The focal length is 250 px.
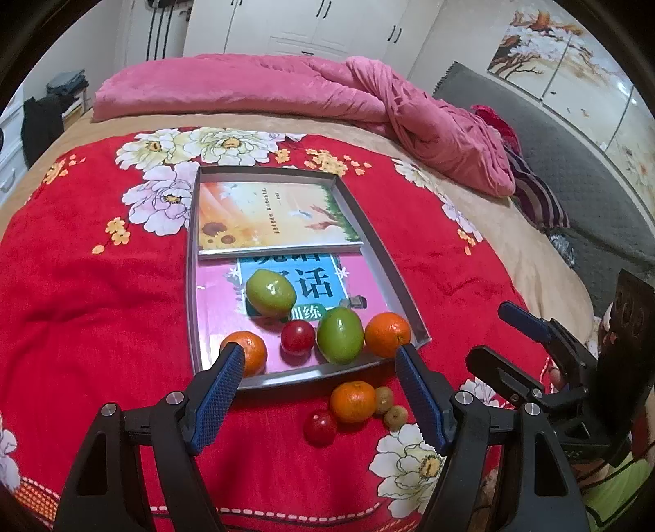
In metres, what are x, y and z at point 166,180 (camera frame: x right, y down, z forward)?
(-0.230, -0.147, 0.298)

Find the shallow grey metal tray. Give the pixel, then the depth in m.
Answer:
[380,262], 0.318 m

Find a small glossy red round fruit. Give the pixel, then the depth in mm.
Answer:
(320, 427), 179 mm

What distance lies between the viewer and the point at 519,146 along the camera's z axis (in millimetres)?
1045

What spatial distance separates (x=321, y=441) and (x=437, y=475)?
13.8 cm

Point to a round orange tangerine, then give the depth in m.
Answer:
(353, 401), 0.188 m

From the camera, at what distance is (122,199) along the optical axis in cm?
25.0

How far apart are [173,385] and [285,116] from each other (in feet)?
2.29

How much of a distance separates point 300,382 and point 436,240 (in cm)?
33.9

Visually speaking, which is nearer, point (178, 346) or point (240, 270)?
point (178, 346)

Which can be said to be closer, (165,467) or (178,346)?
(165,467)

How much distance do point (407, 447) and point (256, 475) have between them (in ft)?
0.47

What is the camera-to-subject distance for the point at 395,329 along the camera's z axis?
7.90 inches

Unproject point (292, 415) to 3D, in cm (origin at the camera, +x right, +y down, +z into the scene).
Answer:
(-2.5, 11.5, 19.2)

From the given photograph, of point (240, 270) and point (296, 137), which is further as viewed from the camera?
point (296, 137)

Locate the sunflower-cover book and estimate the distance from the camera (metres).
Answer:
[269, 215], 0.315 metres

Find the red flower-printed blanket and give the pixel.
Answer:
(102, 295)

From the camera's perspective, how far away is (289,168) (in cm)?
36.4

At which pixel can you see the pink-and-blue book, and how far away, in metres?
[315,283], 0.280 metres

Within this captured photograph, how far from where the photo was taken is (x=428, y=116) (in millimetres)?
545

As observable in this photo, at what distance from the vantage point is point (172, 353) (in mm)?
187

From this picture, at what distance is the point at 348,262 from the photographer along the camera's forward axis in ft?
1.04

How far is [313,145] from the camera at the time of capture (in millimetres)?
473
